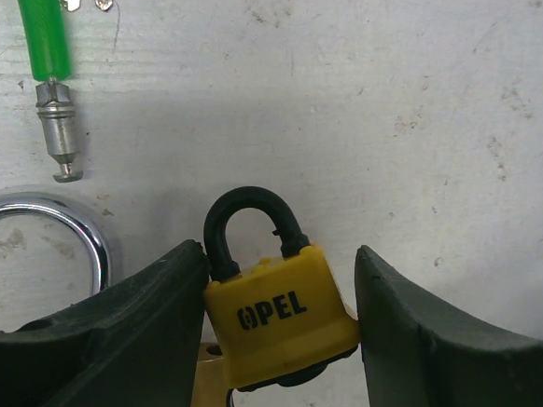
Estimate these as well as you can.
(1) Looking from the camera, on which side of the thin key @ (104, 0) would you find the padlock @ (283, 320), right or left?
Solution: right
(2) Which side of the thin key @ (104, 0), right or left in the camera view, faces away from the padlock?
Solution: left
